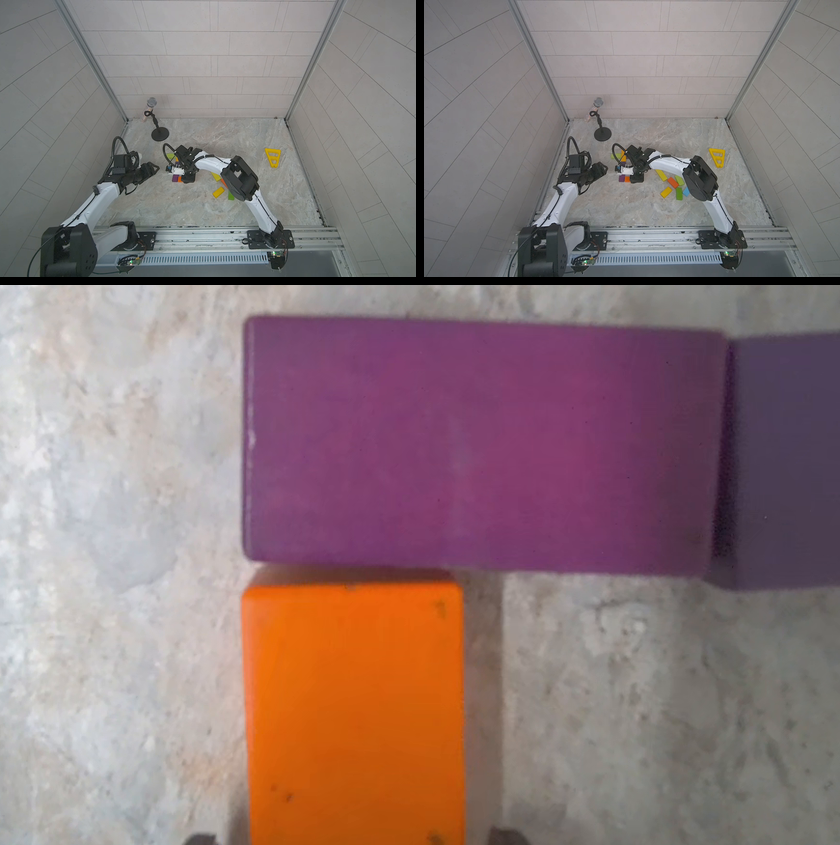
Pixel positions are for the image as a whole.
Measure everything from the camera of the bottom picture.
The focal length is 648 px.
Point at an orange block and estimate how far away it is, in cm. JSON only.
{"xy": [353, 778], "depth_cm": 8.2}
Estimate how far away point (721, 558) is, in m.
0.086
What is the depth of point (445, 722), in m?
0.082
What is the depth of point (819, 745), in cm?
10.4
